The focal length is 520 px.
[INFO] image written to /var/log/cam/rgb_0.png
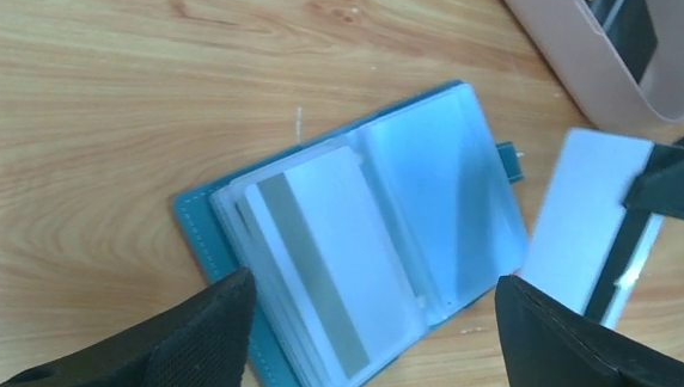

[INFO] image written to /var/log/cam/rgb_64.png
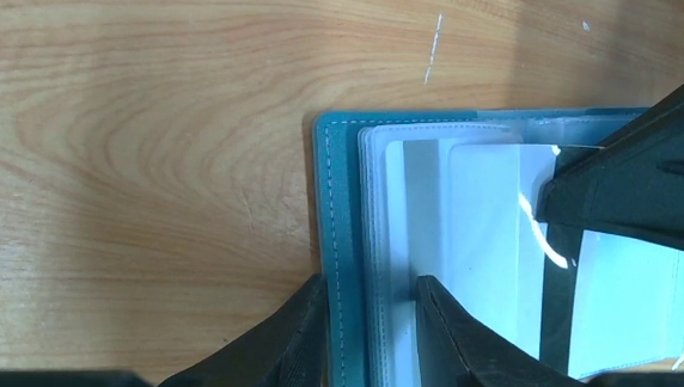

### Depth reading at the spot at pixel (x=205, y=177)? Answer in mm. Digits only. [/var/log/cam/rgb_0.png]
204

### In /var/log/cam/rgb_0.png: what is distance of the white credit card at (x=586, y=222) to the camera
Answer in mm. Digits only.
185

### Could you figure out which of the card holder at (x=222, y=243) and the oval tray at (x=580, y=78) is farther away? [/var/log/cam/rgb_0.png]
oval tray

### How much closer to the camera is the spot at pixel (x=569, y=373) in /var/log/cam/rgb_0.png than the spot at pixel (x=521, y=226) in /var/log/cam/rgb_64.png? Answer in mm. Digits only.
72

